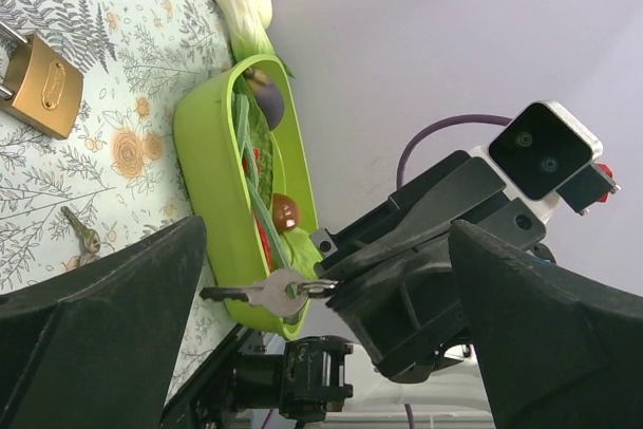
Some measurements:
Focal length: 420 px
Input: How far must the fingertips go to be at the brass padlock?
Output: 0.236 meters
